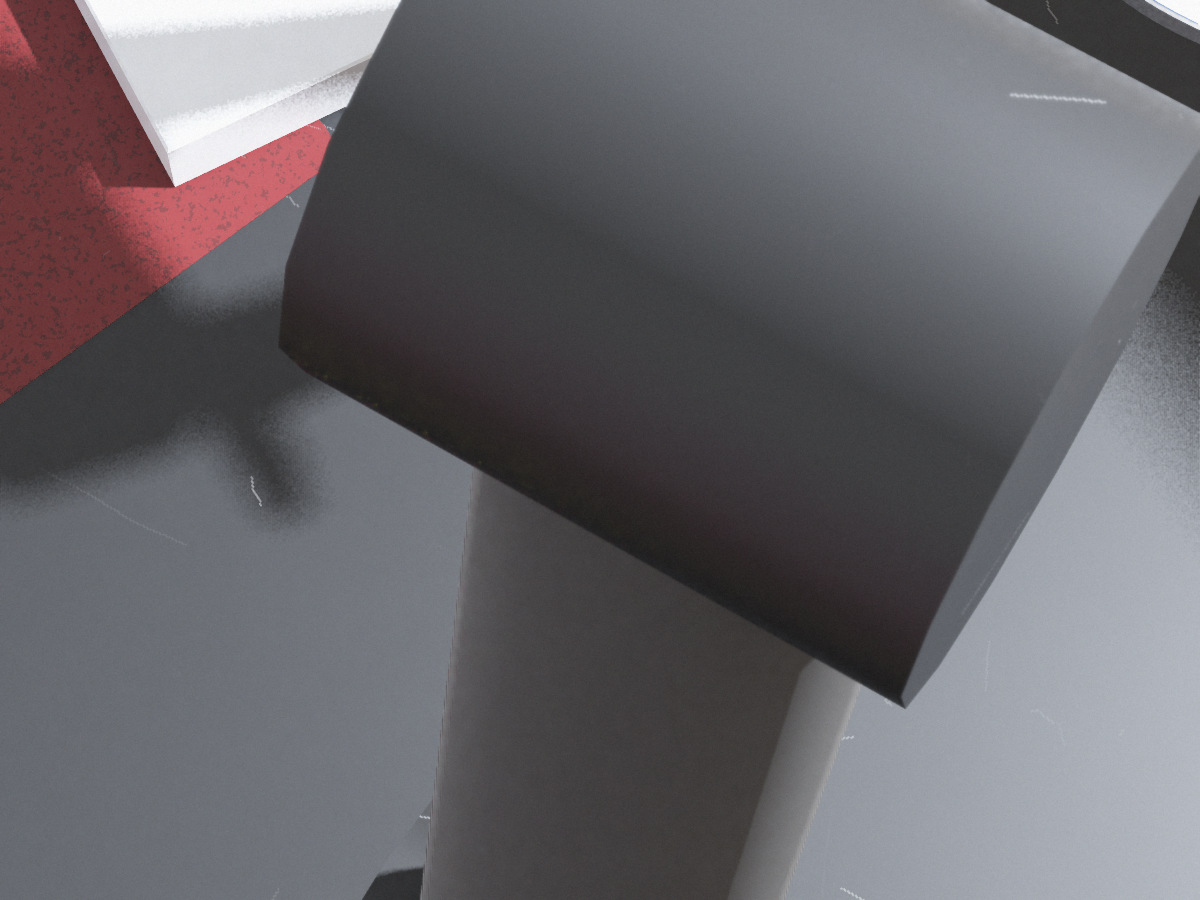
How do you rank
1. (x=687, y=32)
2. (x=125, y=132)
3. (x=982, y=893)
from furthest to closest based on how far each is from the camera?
(x=125, y=132) → (x=982, y=893) → (x=687, y=32)

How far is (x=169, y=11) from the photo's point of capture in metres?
1.032

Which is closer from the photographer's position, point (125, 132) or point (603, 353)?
point (603, 353)

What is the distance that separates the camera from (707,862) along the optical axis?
614 millimetres

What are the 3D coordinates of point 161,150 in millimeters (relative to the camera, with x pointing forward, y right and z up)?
(1028, -118, 81)

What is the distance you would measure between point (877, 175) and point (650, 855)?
0.579ft

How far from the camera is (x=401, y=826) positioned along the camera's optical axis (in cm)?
97.8

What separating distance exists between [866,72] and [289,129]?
588 mm

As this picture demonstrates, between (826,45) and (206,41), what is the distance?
579mm

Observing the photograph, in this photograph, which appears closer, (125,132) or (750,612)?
(750,612)

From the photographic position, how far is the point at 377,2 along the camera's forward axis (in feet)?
3.391

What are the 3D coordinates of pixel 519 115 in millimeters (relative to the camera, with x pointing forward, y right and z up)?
(466, -10, 41)

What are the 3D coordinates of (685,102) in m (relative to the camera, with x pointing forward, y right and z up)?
(0.465, 0.010, 0.042)

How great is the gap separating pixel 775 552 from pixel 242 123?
22.57 inches

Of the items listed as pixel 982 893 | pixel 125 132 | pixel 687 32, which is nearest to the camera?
pixel 687 32

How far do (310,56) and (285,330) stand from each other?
0.542 metres

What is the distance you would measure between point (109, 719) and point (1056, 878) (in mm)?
248

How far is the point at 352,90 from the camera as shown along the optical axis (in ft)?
3.415

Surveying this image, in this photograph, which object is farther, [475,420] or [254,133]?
[254,133]

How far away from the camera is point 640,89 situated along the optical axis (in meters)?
0.465

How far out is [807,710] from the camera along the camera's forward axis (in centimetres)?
57.1

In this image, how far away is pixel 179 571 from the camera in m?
1.002

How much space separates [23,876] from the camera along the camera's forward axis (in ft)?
3.191
